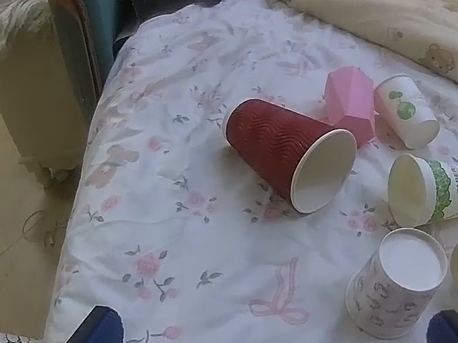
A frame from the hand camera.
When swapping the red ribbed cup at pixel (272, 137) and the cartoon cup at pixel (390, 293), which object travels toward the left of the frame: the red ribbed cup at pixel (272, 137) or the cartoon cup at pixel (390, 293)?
the cartoon cup
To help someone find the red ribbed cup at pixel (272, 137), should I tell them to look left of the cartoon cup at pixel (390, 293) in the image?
yes
